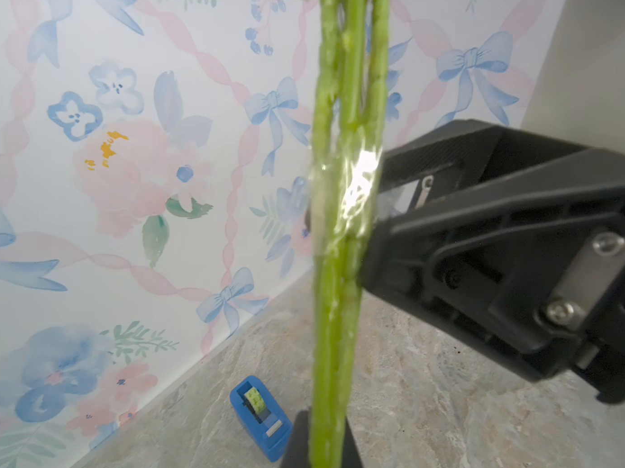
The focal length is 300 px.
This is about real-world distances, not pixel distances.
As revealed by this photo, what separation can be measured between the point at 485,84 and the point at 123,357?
89.1cm

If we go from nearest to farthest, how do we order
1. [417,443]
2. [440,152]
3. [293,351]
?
[440,152]
[417,443]
[293,351]

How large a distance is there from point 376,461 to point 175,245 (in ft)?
1.56

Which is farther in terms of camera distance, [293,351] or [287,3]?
[287,3]

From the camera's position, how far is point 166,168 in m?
0.55

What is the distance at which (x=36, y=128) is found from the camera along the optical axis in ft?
1.42

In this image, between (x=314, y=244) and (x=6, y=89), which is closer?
(x=314, y=244)

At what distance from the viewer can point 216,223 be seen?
63.1 cm

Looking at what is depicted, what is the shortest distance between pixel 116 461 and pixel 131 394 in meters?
0.11

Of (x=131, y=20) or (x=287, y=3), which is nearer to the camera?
(x=131, y=20)

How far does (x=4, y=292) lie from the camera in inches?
16.99

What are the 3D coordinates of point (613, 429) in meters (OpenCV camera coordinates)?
(0.371, 0.227, 0.351)

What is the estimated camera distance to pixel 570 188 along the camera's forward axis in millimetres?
71

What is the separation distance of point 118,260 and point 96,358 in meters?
0.16

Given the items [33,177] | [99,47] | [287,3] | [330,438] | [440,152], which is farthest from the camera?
[287,3]

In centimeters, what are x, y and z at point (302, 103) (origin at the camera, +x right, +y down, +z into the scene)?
(-2.2, -28.3, 72.5)

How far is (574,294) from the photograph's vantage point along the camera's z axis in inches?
3.26

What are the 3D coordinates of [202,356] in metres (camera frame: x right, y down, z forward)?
(-0.238, 0.249, 0.648)

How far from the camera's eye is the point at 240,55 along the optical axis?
61.2 cm

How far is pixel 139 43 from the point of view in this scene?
0.50 metres

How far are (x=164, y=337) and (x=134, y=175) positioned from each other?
0.29 meters

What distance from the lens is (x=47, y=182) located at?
44.9cm
